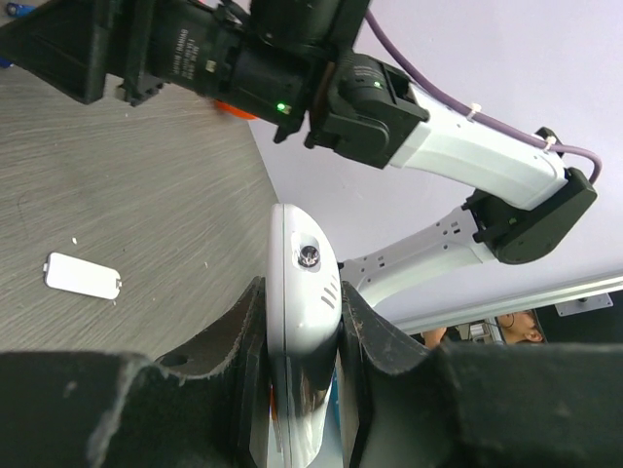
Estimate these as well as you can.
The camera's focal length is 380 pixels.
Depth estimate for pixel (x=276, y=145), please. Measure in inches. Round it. Roughly 31 in.
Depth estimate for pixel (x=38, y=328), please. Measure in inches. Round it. Roughly 10 in.
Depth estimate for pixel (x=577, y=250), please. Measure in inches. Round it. Roughly 31 in.
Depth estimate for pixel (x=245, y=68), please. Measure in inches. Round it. Roughly 10 in.
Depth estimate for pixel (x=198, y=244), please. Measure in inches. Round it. Roughly 19 in.
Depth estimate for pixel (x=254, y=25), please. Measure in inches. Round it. Roughly 9 in.
